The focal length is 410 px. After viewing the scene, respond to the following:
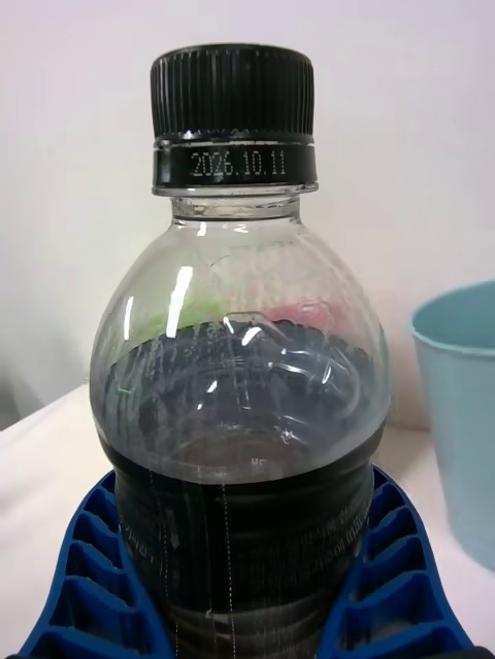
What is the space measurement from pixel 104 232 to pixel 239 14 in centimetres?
48.3

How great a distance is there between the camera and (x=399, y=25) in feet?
1.27

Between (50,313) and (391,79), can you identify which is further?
(50,313)

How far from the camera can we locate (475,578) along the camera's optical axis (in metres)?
0.36

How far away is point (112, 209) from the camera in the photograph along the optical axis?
78.2 centimetres

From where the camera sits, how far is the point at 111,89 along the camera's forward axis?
649 millimetres

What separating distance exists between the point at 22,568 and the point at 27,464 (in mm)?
314

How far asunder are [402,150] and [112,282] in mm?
652

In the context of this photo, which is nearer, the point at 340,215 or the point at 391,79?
the point at 391,79

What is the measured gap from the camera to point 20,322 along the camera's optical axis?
1326mm

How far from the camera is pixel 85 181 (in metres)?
0.80

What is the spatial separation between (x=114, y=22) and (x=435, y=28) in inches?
18.06

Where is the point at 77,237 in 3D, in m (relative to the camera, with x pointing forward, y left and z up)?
(0.896, 0.367, 0.212)

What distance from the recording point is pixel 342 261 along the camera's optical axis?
1.731ft

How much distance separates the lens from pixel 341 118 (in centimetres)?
45.5

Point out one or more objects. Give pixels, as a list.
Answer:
- bottle (239, 412)

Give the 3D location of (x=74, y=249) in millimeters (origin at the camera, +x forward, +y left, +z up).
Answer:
(926, 386, 191)

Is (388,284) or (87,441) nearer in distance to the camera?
(388,284)
